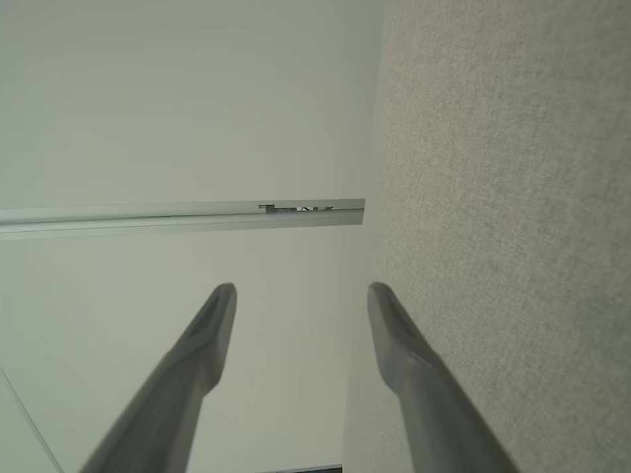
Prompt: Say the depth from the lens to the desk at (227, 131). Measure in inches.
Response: 26

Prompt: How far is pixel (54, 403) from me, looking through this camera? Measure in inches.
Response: 33

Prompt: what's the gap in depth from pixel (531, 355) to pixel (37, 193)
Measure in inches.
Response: 20

